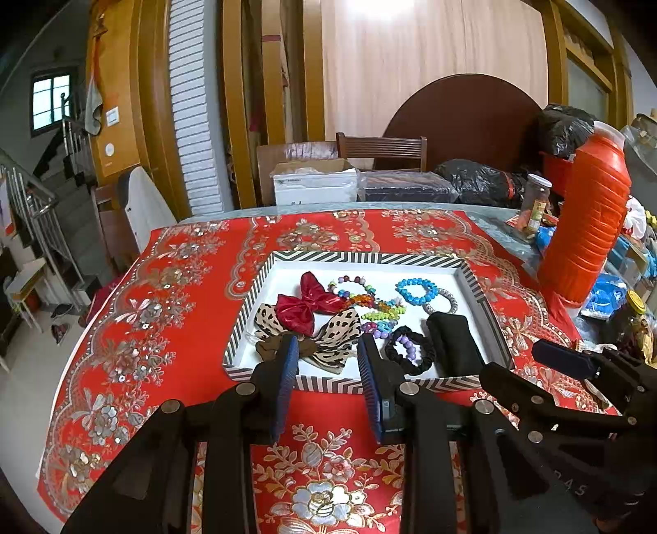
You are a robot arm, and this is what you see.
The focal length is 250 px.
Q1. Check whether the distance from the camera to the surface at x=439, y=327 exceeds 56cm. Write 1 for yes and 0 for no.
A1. 0

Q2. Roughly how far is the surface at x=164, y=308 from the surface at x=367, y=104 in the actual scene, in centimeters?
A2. It comes to 117.5cm.

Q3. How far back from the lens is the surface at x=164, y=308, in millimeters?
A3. The depth is 362mm.

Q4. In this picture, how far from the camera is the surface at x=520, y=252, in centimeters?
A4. The depth is 49.3cm.

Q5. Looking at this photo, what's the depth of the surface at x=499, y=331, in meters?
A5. 0.264m.

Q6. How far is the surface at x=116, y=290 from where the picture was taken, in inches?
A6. Roughly 15.9in from the viewpoint.

